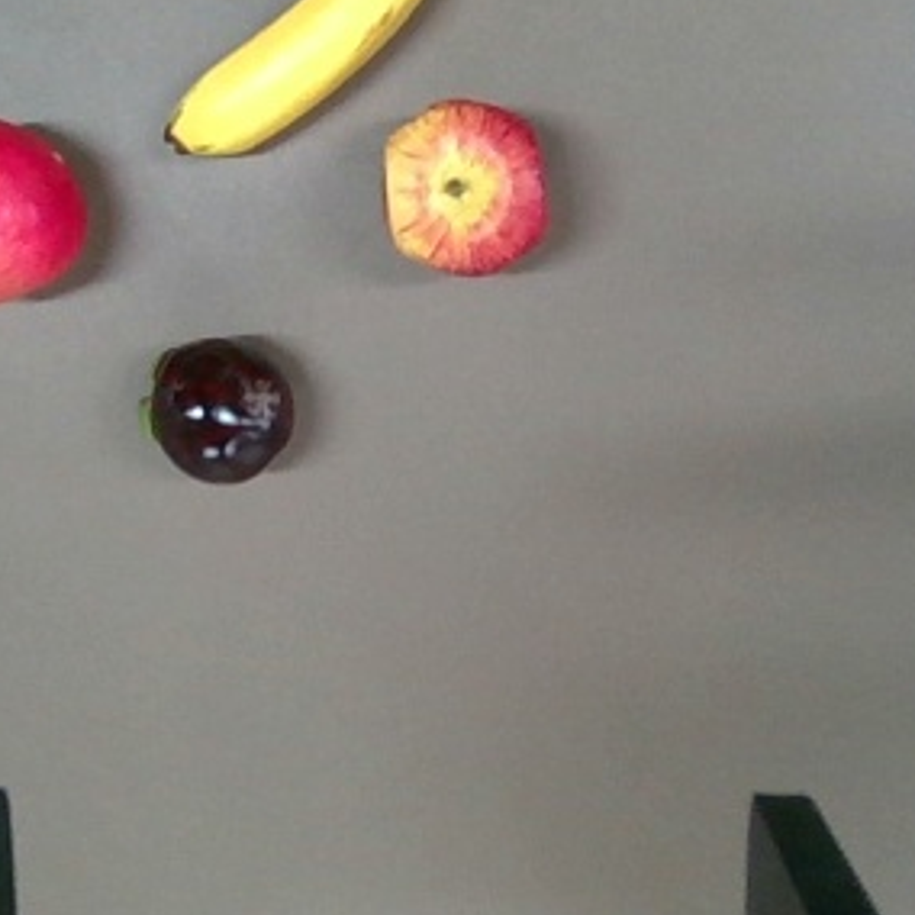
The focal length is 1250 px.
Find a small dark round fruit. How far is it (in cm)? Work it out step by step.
Pixel: (223, 407)
Endpoints: (164, 354), (269, 459)
Size in pixels = √((269 - 164)² + (459 - 354)²) = 148 px
Real size ≈ 6.1 cm
Distance = focal length × real size / size in pixels = 1250 × 6.1 / 148 = 51.5 cm
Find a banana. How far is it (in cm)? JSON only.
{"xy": [336, 27], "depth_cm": 49.4}
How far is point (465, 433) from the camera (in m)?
0.56
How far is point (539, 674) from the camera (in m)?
0.57
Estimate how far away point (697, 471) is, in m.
0.56
